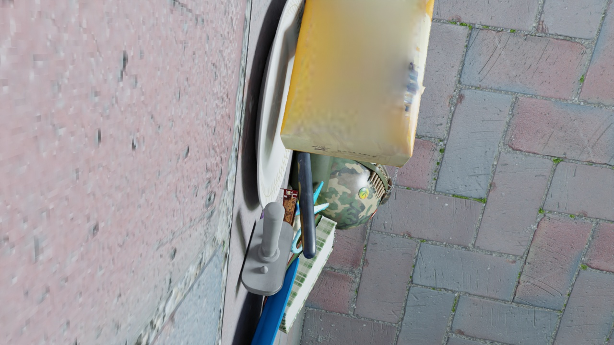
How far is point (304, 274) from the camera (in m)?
0.787
